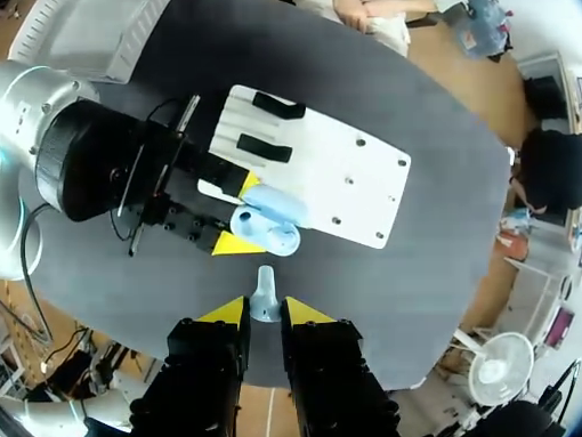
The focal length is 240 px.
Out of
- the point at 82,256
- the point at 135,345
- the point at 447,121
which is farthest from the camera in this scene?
the point at 447,121

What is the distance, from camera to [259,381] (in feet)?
1.27

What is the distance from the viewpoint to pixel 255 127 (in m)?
0.31

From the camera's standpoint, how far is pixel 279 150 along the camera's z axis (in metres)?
0.29

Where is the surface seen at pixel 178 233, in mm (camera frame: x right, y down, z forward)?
(-82, 11, 163)

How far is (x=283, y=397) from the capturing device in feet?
3.94

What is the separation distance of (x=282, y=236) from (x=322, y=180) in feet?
0.63

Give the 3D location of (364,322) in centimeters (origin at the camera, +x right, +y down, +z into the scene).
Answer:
(13.7, 19.0, 40.0)

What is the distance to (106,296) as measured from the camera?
0.31 m

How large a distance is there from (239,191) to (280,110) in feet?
0.59

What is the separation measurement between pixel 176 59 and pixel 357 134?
11.66 inches

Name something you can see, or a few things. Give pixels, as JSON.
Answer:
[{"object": "small pale earbud", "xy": [265, 288]}]

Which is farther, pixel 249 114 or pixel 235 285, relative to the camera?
pixel 235 285

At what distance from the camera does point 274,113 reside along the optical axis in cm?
29.5

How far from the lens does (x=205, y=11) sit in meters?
0.26

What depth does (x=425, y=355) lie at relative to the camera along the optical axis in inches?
18.29

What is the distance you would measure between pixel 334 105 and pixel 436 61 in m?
1.49

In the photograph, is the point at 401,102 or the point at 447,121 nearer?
the point at 401,102
